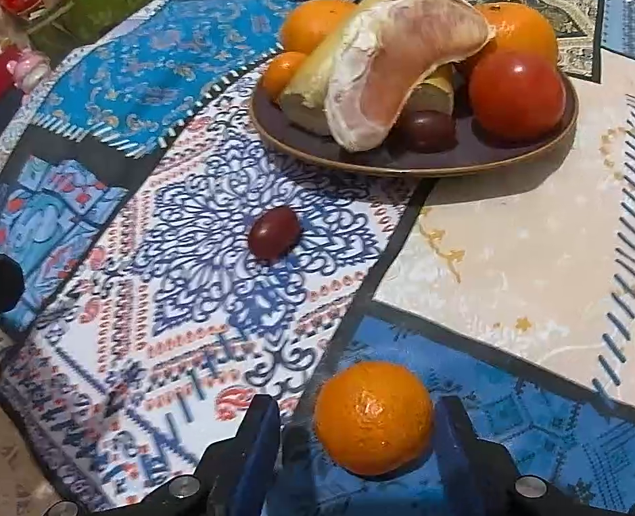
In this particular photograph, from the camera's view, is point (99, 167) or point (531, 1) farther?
point (531, 1)

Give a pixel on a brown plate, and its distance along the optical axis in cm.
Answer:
(500, 156), 17.4 cm

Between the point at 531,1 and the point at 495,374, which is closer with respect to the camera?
the point at 495,374

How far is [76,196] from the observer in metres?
0.252

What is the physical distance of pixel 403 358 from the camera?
0.147 meters

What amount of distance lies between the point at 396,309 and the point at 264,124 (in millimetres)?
127

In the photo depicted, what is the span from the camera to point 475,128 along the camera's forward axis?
20.4cm

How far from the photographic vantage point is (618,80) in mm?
223

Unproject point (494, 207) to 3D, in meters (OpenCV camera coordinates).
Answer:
(0.079, -0.024, 0.177)

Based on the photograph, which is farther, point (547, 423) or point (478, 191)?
point (478, 191)

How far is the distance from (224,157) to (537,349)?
194mm

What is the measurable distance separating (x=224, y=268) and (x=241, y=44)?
0.835 feet

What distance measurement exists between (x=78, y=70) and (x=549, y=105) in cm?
40.6

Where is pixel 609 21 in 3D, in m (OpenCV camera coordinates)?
(0.262, -0.234, 0.274)

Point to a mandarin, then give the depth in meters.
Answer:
(374,418), 0.110 meters

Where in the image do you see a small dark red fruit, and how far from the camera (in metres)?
(274,230), 0.184 metres

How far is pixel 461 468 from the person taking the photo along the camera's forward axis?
0.083 meters

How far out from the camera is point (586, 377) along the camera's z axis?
12.9 centimetres

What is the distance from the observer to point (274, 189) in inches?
8.59

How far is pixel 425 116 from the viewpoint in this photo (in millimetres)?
192
